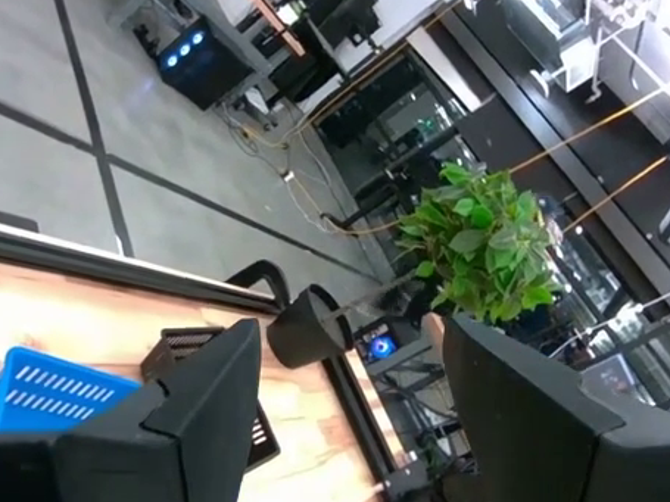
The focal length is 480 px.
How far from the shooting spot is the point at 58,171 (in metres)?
1.813

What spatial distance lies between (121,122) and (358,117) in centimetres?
298.0

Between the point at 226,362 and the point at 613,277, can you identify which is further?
the point at 613,277

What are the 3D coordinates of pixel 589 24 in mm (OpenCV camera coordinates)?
(2094, -1871, 4048)

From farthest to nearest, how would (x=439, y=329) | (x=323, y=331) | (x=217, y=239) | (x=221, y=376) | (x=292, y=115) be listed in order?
1. (x=292, y=115)
2. (x=217, y=239)
3. (x=439, y=329)
4. (x=323, y=331)
5. (x=221, y=376)

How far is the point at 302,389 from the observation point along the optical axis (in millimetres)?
736

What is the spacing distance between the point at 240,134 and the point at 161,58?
93.7cm

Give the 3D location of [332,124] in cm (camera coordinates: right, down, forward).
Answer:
(-4.2, -134.6, 510.1)

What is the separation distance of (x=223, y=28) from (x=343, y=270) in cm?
218.1

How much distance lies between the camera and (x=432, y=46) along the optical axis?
4.815 meters

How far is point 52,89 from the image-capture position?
82.07 inches

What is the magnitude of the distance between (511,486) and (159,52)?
3722mm

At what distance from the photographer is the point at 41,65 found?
212.0 centimetres

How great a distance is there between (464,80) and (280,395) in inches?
183.86

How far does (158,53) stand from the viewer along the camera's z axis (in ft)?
10.739

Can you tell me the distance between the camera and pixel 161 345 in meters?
0.454

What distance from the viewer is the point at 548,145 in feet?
14.804

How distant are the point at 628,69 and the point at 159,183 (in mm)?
4204

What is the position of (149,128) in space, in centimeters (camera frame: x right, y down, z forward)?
(-106.6, -70.0, 267.5)

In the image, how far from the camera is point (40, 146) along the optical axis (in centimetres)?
180.3

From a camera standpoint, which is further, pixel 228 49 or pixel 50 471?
pixel 228 49

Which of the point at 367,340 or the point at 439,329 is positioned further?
the point at 367,340

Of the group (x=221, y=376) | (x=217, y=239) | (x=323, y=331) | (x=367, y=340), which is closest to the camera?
(x=221, y=376)
